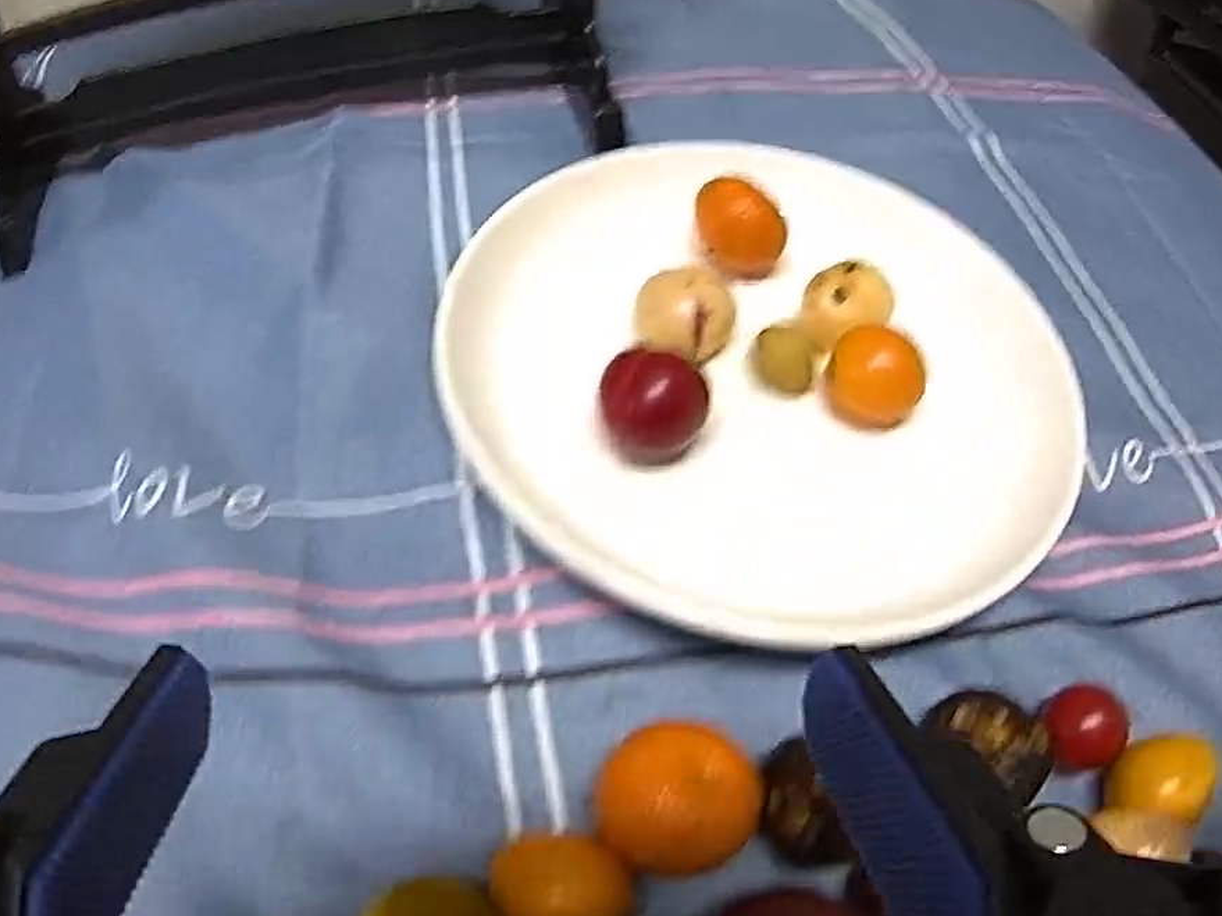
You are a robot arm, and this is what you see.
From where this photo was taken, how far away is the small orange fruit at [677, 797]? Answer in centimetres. 20.0 centimetres from the camera.
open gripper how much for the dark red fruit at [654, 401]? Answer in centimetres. 3.7 centimetres or so.
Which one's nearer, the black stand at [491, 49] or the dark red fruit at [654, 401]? Closer: the dark red fruit
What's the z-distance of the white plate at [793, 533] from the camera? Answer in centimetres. Depth: 28.1 centimetres.
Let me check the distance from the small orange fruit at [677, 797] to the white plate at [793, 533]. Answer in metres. Straight line: 0.114 metres.
